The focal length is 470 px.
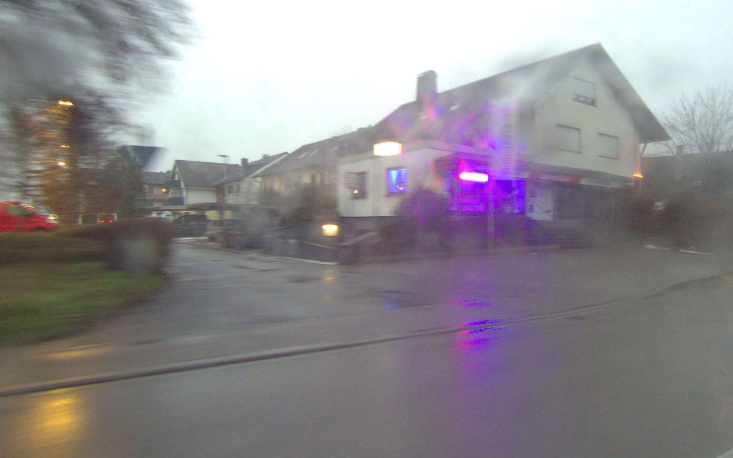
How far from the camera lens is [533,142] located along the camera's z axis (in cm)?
2485

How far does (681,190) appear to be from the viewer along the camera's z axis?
25161 mm

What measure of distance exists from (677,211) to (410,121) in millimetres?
16500

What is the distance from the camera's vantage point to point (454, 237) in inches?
718

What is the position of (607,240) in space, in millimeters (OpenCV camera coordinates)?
(12339, 551, 24314)

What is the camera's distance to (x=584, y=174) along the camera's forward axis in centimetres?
2539

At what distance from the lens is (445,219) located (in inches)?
738

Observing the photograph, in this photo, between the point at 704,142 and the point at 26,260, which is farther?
the point at 704,142

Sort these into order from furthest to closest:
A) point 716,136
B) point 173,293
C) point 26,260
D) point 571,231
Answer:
point 716,136 → point 571,231 → point 26,260 → point 173,293

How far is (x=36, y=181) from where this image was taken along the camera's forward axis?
17.4m

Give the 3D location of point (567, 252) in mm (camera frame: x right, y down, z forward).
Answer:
(8048, 876, 18975)

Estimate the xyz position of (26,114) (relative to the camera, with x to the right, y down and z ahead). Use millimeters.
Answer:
(-4528, -1467, 6074)

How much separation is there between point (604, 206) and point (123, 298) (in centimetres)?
2734

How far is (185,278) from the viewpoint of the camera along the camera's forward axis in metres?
10.4

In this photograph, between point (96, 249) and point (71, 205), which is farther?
point (71, 205)

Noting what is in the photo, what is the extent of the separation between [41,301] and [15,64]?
3.05m

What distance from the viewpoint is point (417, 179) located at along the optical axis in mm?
20602

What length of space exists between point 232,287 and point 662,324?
7361 mm

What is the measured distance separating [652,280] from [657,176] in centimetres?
2650

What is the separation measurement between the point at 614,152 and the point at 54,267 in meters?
30.4

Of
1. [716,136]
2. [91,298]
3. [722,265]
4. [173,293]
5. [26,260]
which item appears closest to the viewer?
[91,298]

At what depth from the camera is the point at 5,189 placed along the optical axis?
57.1ft

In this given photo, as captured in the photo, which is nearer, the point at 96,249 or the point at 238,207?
the point at 96,249
